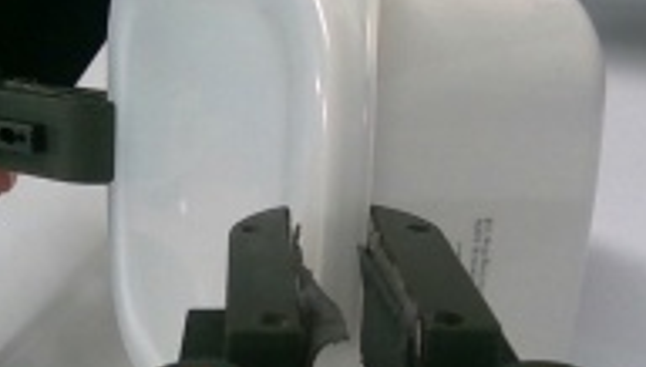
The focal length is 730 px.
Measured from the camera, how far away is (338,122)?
0.110 metres

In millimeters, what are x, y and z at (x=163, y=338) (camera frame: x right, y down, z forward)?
(-42, 40, 187)

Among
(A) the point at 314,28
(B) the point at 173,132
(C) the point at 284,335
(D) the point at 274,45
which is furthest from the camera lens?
(B) the point at 173,132

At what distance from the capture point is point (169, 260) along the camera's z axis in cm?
18.7

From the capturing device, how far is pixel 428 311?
0.079 m

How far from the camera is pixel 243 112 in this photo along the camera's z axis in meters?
0.162

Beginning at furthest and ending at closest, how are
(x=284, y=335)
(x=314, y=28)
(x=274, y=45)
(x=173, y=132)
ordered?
(x=173, y=132) > (x=274, y=45) > (x=314, y=28) > (x=284, y=335)

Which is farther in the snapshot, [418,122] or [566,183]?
[566,183]

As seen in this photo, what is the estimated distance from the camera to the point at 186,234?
181 mm

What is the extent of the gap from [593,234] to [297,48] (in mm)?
129

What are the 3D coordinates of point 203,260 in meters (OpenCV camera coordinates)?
(-0.029, 0.019, 0.173)

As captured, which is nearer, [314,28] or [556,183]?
[314,28]

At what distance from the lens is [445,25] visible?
133 millimetres

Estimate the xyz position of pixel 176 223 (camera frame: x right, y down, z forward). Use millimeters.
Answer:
(-38, 10, 185)

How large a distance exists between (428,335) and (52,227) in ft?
1.336

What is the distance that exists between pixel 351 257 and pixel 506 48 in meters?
0.053

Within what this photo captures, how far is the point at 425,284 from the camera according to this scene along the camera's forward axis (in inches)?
3.38

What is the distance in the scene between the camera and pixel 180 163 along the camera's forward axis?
18.6cm

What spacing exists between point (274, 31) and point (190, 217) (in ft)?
0.203

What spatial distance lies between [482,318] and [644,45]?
0.612 feet

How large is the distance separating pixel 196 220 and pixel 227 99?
31 mm

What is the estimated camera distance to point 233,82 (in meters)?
0.165
